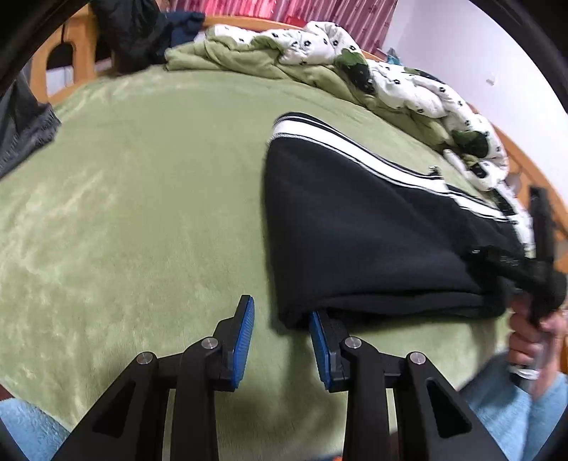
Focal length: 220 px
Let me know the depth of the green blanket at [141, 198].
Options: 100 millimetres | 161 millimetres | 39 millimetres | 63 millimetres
161 millimetres
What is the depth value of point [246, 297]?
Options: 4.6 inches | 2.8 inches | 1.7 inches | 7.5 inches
4.6 inches
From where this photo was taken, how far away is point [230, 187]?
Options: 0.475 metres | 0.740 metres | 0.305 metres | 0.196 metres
0.196 metres
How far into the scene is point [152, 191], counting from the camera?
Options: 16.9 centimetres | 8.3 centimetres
16.9 centimetres
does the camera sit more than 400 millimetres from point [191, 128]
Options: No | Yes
No
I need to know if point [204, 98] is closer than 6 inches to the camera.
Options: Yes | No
No
